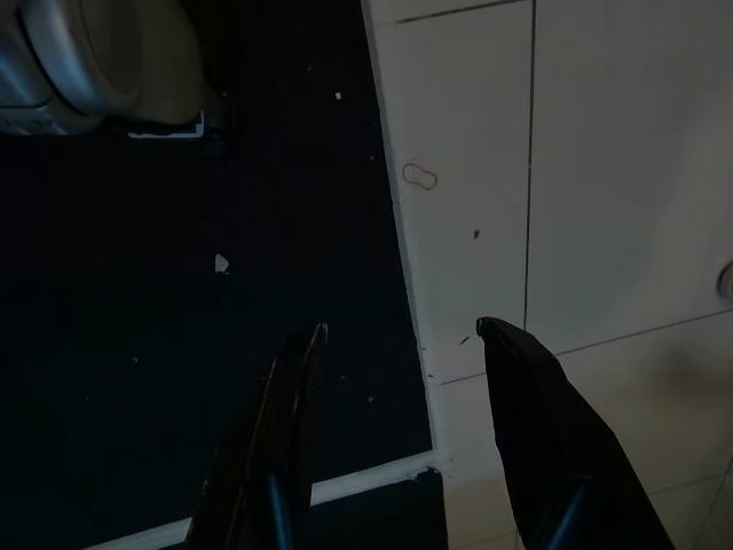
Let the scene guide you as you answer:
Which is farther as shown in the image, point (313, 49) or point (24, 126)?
point (313, 49)

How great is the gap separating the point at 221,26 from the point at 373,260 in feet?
0.96

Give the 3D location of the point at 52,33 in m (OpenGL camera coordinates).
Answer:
(-0.118, 0.088, -0.175)

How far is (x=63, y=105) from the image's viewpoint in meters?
0.20

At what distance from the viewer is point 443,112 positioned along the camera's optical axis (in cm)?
51.1

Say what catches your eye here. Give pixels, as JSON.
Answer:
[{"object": "dark mat", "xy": [173, 288]}]

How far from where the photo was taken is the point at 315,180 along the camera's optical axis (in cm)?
51.7

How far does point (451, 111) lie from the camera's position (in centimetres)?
51.2

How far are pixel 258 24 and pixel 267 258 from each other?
0.799ft

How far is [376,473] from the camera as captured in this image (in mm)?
744

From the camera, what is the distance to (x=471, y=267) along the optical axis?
0.60 meters

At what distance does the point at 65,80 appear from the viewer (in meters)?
0.18

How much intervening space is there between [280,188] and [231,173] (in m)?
0.05

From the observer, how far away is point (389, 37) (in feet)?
1.55

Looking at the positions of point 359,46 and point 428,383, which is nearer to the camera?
point 359,46

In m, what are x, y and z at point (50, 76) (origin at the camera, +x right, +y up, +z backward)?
(-0.124, 0.076, -0.183)

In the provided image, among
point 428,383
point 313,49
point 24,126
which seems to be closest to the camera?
point 24,126

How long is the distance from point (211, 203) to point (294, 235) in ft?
0.32
